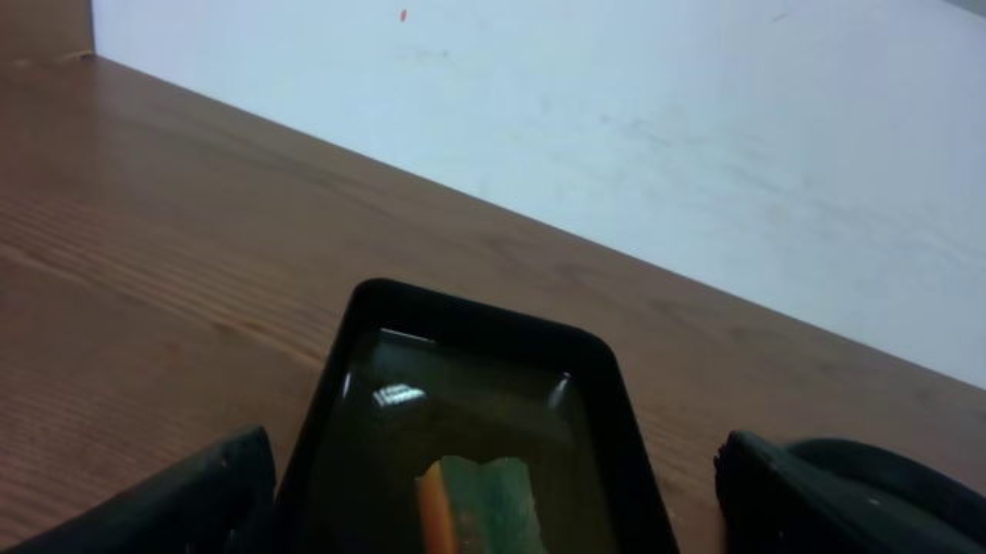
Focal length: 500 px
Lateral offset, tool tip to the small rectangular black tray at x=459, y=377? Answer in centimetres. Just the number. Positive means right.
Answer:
-2.5
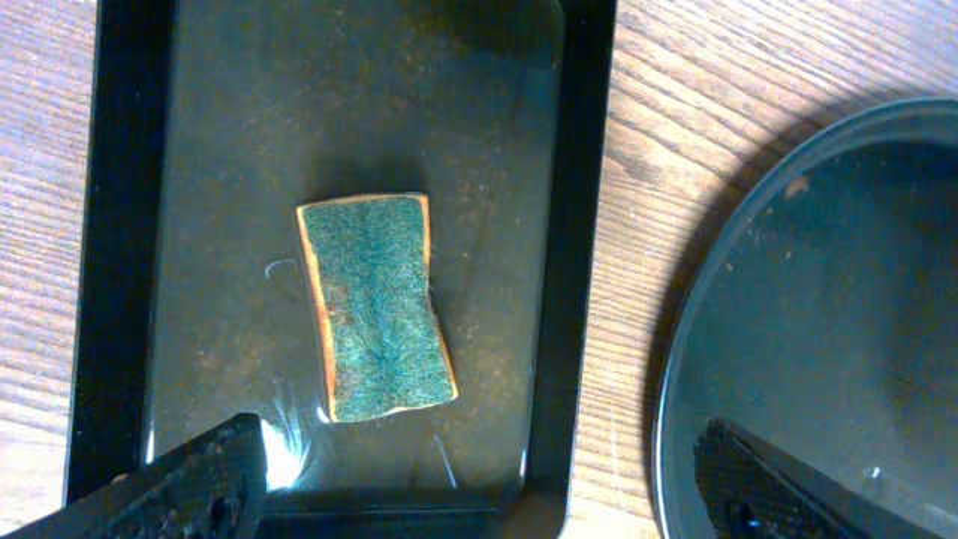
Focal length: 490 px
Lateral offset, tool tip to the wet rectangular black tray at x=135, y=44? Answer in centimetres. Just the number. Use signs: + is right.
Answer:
-13.1
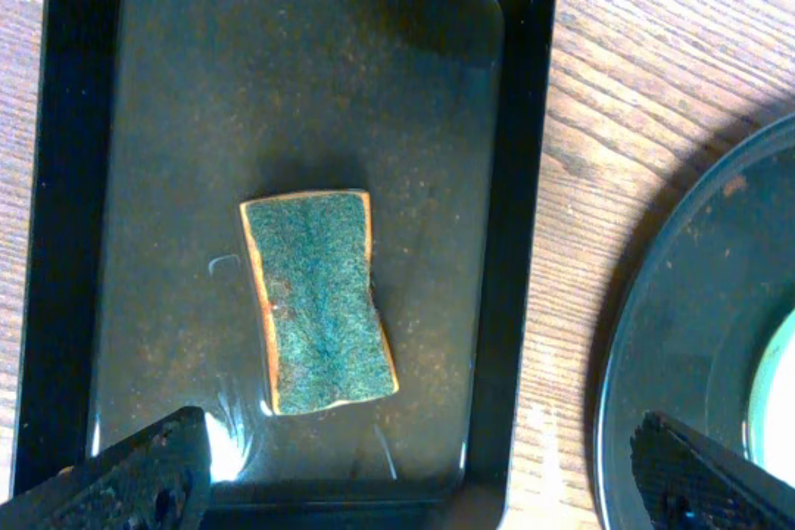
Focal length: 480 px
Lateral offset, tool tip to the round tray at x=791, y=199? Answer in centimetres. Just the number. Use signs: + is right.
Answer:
21.6
